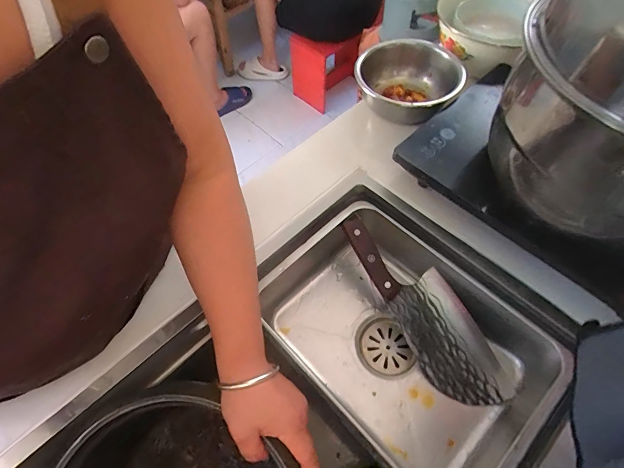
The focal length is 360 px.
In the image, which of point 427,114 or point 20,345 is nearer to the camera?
point 20,345

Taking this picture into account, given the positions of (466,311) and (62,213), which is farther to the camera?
(466,311)

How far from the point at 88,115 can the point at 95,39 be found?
1.72 inches

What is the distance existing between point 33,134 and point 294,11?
163.2 centimetres

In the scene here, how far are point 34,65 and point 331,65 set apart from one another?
1.756 metres

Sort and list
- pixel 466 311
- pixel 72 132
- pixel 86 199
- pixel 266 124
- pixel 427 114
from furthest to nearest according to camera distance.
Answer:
pixel 266 124, pixel 427 114, pixel 466 311, pixel 86 199, pixel 72 132

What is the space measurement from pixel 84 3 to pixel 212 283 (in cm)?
24.9

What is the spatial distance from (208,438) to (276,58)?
172.6 cm

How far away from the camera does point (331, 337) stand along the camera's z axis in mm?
517

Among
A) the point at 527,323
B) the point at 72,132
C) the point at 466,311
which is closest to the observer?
the point at 72,132

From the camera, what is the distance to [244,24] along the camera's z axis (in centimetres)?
176.7

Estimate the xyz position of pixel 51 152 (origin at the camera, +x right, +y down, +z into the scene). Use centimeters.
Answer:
(-15.8, -4.9, 21.5)

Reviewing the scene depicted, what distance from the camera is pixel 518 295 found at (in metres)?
0.450

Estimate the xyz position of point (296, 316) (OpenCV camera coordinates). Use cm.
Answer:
(-2.2, 12.1, 52.9)

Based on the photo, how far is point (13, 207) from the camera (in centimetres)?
20.9

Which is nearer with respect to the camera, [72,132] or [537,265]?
[72,132]

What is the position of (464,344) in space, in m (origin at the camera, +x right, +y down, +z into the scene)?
(0.201, 0.146, 0.482)

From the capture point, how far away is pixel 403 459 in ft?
1.440

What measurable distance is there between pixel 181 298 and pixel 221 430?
20.5cm

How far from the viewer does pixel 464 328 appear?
488 mm

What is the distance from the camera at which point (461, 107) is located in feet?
1.842

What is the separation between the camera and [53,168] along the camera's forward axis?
0.723 feet

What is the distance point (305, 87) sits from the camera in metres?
1.773
